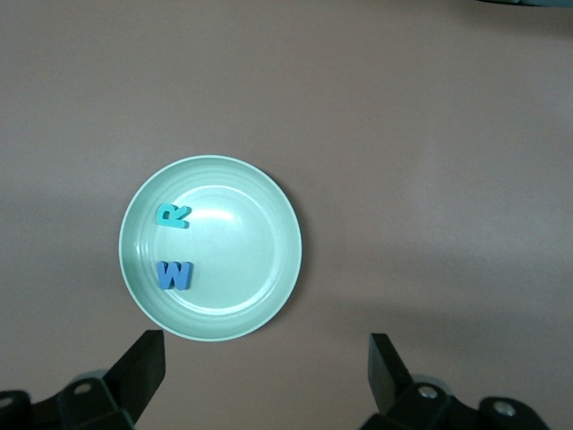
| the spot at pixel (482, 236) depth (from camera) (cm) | 38.1 |
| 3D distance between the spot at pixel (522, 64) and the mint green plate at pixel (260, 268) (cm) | 36.9 |
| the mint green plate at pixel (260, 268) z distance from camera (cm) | 38.7 |
